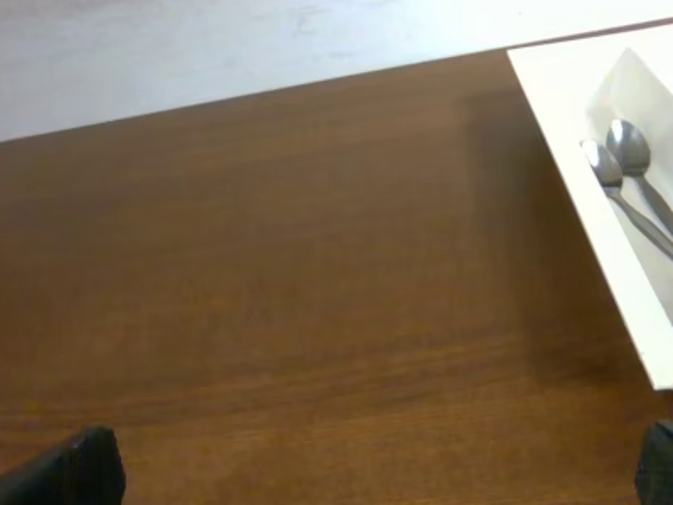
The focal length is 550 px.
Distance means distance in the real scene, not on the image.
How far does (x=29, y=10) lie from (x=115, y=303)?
0.365 m

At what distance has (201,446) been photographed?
0.929 ft

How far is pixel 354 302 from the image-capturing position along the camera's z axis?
33.5cm

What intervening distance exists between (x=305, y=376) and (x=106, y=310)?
16.4cm

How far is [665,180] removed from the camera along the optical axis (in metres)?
0.346

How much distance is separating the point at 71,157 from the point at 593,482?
567 mm

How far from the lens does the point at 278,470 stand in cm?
26.2

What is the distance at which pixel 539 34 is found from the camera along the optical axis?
56.7cm

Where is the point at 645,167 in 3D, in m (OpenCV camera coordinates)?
(0.212, -0.059, 0.358)

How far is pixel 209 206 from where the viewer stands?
456 mm

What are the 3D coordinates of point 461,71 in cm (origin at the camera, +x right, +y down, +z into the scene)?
(12.8, -18.4, 55.0)

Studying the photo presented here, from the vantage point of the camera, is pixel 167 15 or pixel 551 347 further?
pixel 167 15

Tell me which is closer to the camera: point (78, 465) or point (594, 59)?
point (78, 465)

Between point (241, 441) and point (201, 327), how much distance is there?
0.093 metres

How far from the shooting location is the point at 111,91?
0.621 m

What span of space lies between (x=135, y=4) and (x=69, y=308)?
332mm

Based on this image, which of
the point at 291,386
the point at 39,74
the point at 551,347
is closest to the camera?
the point at 551,347

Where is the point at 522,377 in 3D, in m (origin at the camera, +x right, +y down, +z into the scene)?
(0.094, 0.063, 0.267)

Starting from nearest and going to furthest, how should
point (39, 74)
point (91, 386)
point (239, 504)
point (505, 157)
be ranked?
1. point (239, 504)
2. point (91, 386)
3. point (505, 157)
4. point (39, 74)

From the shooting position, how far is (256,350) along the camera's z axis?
324 mm

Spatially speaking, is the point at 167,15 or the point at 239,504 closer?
the point at 239,504

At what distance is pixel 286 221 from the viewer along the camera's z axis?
41.7cm

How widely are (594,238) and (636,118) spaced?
0.187m
